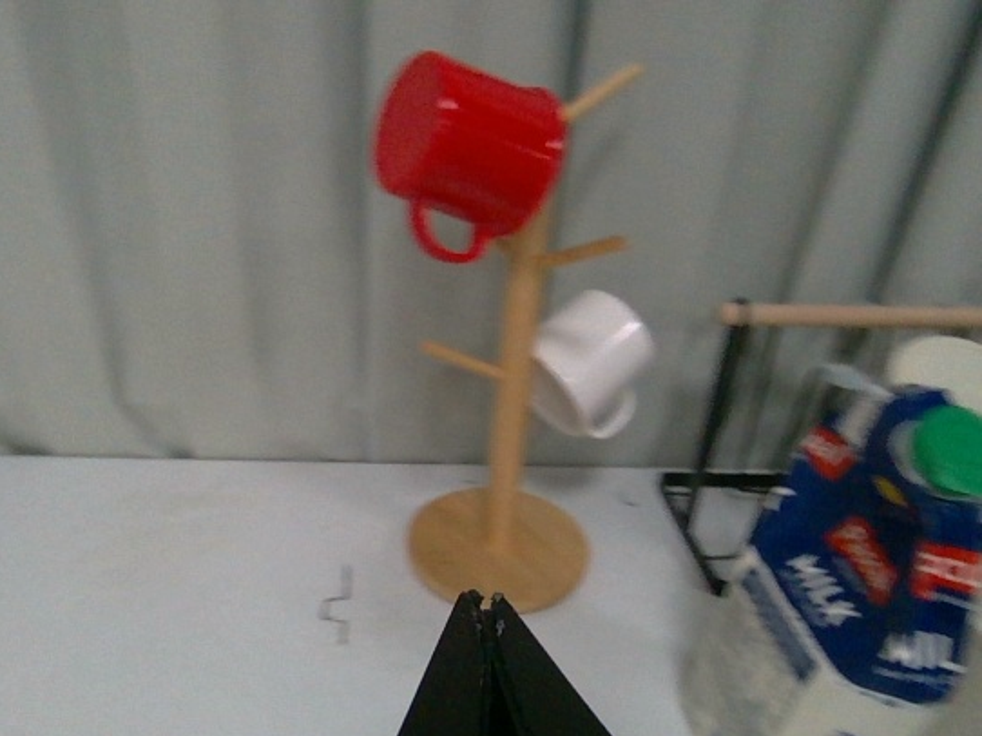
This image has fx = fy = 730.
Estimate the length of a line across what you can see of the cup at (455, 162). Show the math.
Real span ≈ 8.8 cm
Opposite edges: (377, 136), (545, 192)
Span in the image = √((545 - 377)² + (192 - 136)²) = 177 px
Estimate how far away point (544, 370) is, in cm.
44.0
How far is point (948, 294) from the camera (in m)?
0.47
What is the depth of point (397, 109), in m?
0.35
